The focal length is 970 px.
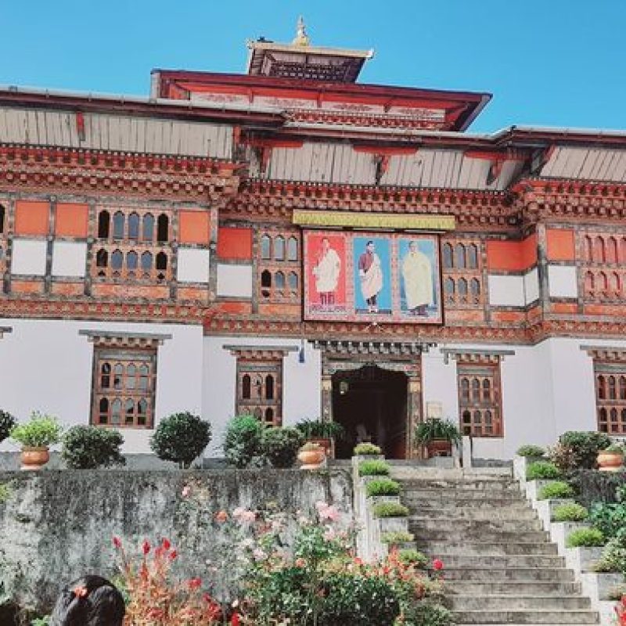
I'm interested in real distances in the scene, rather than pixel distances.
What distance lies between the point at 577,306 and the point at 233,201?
28.9ft

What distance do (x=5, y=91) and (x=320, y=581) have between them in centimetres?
1441

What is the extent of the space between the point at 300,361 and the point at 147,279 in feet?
13.6

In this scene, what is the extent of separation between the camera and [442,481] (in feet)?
59.8

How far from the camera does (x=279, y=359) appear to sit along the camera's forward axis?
23406 millimetres

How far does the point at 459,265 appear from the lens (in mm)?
24734

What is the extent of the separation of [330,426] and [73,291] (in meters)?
6.61

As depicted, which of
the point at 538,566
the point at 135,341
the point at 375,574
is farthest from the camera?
the point at 135,341

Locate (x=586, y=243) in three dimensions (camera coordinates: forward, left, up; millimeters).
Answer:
(24297, -6849, 1734)

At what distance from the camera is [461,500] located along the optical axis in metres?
17.4

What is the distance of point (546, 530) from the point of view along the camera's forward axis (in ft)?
54.3

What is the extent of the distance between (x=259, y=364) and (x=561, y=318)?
740 centimetres

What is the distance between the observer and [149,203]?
901 inches

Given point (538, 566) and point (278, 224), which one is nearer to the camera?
point (538, 566)

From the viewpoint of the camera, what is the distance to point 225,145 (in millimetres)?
23141

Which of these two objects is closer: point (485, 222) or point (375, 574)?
point (375, 574)

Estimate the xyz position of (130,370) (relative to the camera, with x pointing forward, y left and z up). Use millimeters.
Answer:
(22109, 4164, -1311)

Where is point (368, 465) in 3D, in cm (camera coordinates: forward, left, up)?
(1684, -96, -266)

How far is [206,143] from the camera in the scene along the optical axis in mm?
23000

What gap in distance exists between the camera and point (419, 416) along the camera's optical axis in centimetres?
2372

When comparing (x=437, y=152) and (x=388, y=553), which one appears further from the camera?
(x=437, y=152)

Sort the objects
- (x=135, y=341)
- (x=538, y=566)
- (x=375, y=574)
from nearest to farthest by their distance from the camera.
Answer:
1. (x=375, y=574)
2. (x=538, y=566)
3. (x=135, y=341)

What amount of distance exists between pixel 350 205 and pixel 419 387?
16.0 feet
